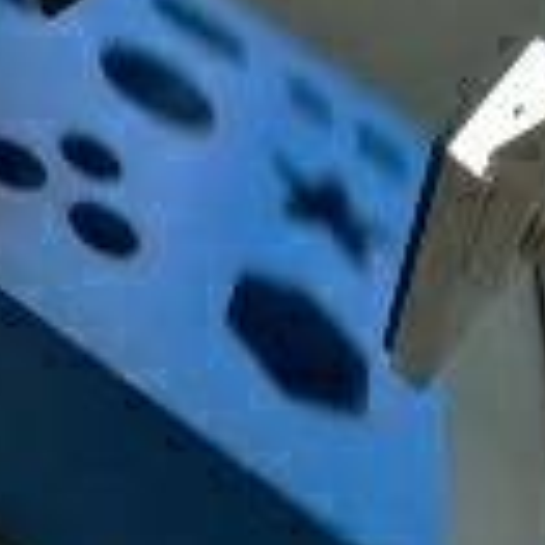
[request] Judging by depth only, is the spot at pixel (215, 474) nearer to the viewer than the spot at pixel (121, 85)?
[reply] Yes.
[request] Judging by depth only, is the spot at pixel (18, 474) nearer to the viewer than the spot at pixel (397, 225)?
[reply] Yes.
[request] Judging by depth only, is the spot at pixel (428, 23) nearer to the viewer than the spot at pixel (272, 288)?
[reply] No.
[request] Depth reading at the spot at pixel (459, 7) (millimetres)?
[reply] Approx. 512 mm.
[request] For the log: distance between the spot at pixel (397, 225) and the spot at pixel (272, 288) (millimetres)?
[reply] Approx. 81 mm.
